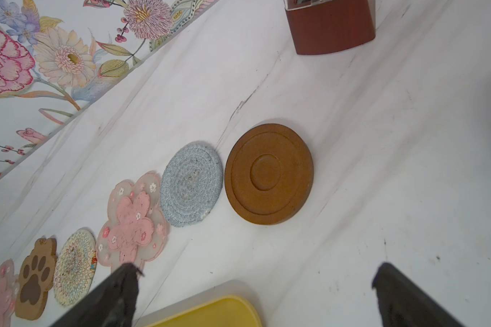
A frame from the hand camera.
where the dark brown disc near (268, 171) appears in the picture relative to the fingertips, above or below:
above
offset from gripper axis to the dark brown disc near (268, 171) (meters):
right by 0.02 and down by 0.07
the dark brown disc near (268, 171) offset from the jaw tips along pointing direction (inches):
7
